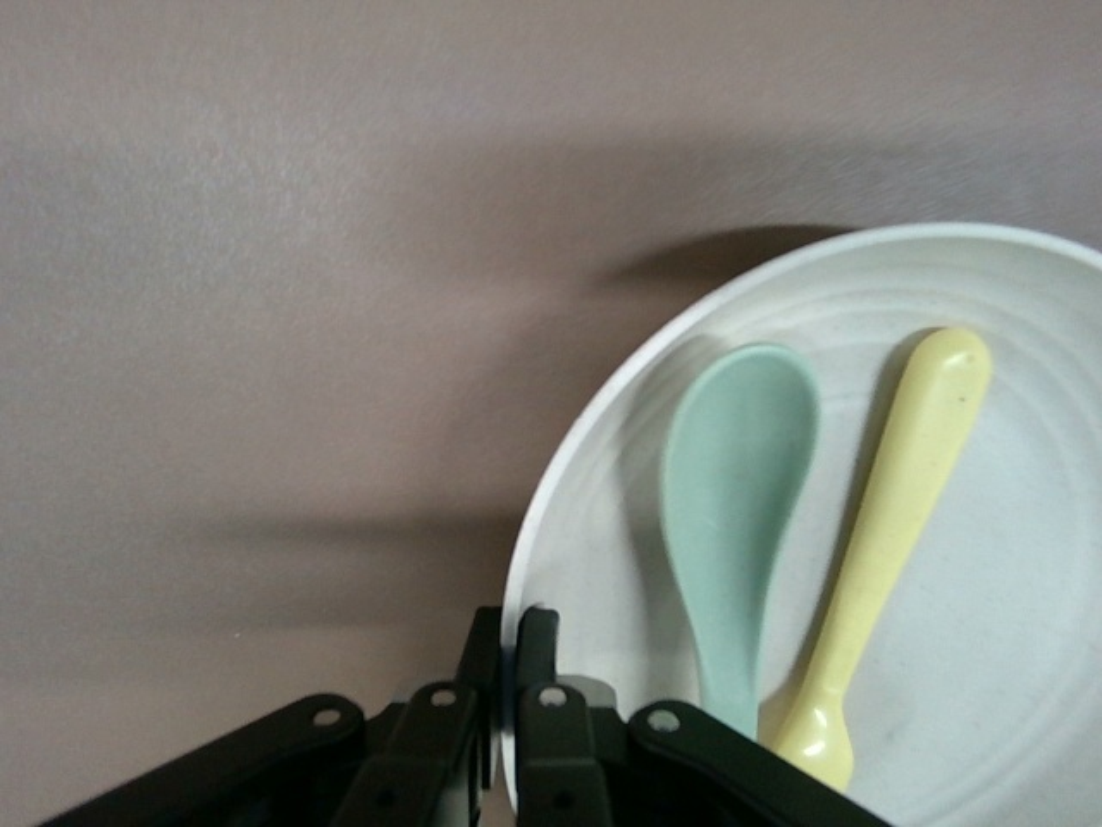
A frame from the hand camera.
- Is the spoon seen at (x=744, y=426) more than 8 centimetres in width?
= no
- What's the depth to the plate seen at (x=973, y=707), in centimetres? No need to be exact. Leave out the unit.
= 20
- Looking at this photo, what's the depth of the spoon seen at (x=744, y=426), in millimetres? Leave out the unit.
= 169
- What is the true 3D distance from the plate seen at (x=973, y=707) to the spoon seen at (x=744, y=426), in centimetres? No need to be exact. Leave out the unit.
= 12
